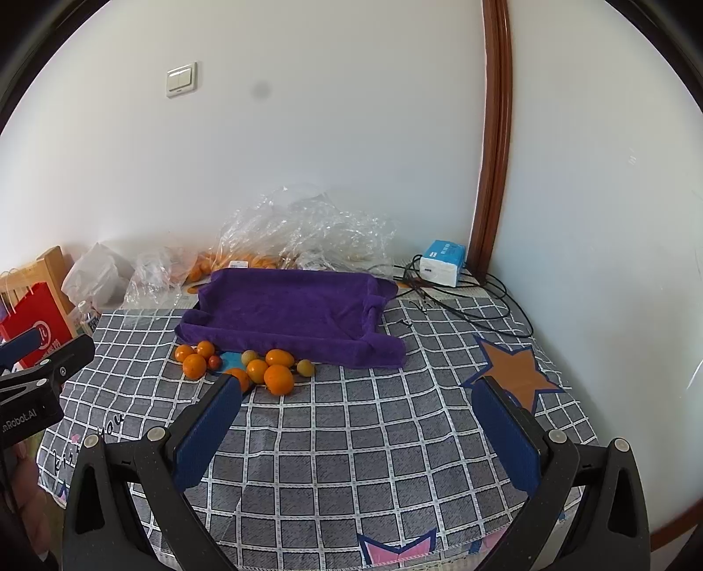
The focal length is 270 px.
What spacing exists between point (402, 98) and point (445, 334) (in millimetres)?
555

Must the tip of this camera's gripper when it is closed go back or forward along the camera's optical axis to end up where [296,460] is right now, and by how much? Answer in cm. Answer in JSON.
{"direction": "forward", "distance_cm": 13.2}

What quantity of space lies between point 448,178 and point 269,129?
47.2cm

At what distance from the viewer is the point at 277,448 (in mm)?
272

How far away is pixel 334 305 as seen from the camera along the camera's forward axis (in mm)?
513

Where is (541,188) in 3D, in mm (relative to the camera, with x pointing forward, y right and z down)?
(457, 404, -242)

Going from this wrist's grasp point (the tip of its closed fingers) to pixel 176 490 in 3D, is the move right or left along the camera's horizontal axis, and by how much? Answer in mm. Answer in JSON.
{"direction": "left", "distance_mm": 44}

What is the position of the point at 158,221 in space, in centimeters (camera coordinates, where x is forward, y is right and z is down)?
(59.3, -55.9, -22.0)

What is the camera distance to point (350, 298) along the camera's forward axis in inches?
20.94

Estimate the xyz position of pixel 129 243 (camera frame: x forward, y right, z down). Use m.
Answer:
(0.604, -0.702, -0.172)

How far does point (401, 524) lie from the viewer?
205 millimetres

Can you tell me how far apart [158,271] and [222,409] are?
0.589 metres

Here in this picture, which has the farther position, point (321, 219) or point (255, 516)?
point (321, 219)

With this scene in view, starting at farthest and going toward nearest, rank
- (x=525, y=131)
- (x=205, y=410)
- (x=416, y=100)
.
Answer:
(x=416, y=100) > (x=525, y=131) > (x=205, y=410)

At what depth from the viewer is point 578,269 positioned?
381mm

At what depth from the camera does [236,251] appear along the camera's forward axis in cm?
60.4

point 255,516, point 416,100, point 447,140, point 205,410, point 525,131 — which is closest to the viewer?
point 205,410

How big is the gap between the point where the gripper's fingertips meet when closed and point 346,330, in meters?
0.324

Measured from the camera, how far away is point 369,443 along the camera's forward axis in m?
0.288

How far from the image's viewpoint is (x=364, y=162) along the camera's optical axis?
601 mm

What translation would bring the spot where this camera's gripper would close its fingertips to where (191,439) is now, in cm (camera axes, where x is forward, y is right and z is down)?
(-6.6, -5.2, 0.7)

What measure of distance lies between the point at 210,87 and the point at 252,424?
72.5 centimetres

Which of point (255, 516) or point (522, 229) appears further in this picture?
point (522, 229)

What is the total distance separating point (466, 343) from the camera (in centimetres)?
43.6

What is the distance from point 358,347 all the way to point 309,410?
0.114 metres

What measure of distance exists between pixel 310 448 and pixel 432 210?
63.1 centimetres
